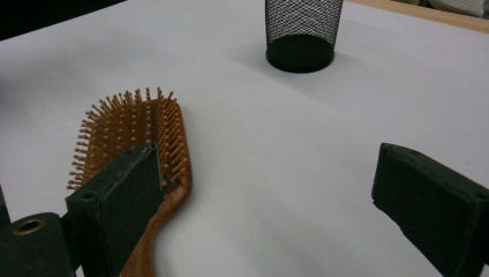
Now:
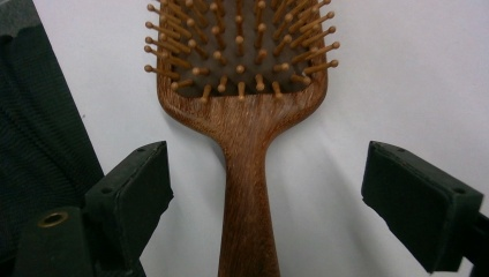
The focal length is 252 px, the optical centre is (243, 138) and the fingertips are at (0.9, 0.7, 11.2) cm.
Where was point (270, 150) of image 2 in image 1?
[158, 237]
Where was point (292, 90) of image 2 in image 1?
[166, 192]
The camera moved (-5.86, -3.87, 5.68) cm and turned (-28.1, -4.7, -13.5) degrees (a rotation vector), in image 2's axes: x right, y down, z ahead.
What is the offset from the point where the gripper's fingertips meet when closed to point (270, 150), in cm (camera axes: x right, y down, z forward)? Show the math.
Match in image 1: (158, 237)
Lens distortion: small
Corrected for the turn = (158, 237) rotated by (28.1, 4.7, 13.5) degrees = (179, 90)
Shift in x = 179 - 270 = -91 px
Pixels from centre = 179 - 243 = -64 px
Depth = (focal length × move right - pixels from centre × move ahead) / shift = (252 × (-5.86) - (-64) × 5.68) / (-91) = (-1476.72 - (-363.52)) / (-91) = -1113.2 / (-91) = 12.2 cm
Right of the camera = (x - centre x) × depth / focal length = (270 - 243) × 12.2 / 252 = 1.3 cm
Down from the camera = (y - centre y) × depth / focal length = (150 - 138) × 12.2 / 252 = 0.6 cm
Offset = (right, down, depth) - fingertips = (1.3, 0.6, 12.2) - (0.9, 0.7, 11.2) = (0.4, -0.1, 1.0) cm
Between the fingers? maybe
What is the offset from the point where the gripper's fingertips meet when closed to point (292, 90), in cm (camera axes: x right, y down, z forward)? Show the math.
Match in image 1: (166, 192)
Lens distortion: small
Corrected for the turn = (166, 192) rotated by (28.1, 4.7, 13.5) degrees = (191, 49)
Shift in x = 191 - 292 = -101 px
Pixels from centre = 191 - 243 = -52 px
Depth = (focal length × move right - pixels from centre × move ahead) / shift = (252 × (-5.86) - (-52) × 5.68) / (-101) = (-1476.72 - (-295.36)) / (-101) = -1181.36 / (-101) = 11.7 cm
Right of the camera = (x - centre x) × depth / focal length = (292 - 243) × 11.7 / 252 = 2.3 cm
Down from the camera = (y - centre y) × depth / focal length = (90 - 138) × 11.7 / 252 = -2.2 cm
Offset = (right, down, depth) - fingertips = (2.3, -2.2, 11.7) - (0.9, 0.7, 11.2) = (1.4, -2.9, 0.5) cm
Between the fingers? no
